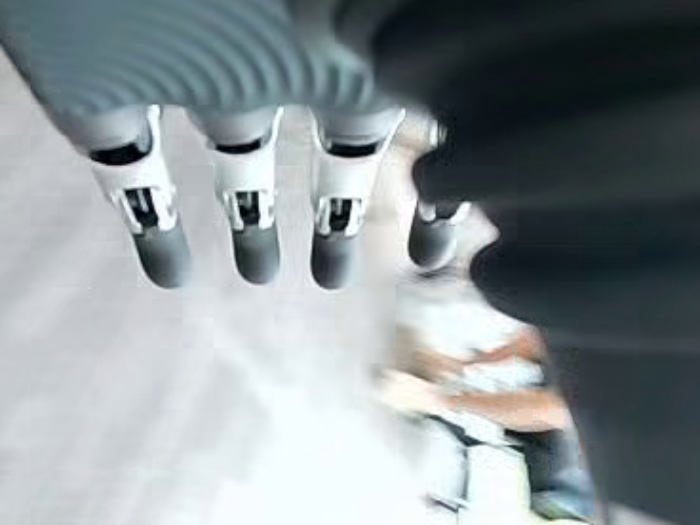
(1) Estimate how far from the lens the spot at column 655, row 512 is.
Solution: 7.6 centimeters
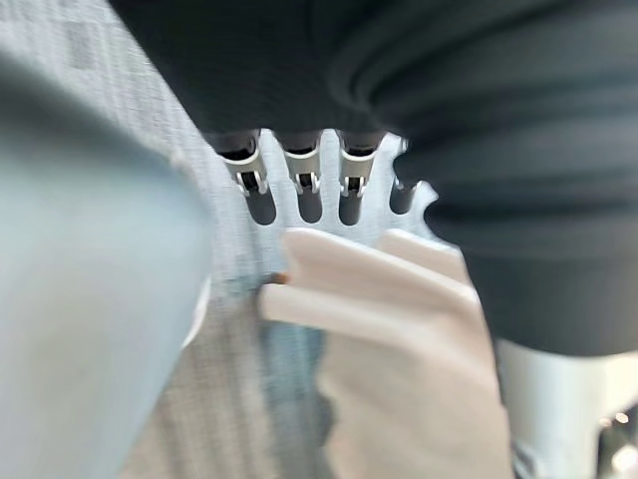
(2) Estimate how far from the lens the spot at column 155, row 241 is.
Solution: 15.0 centimeters
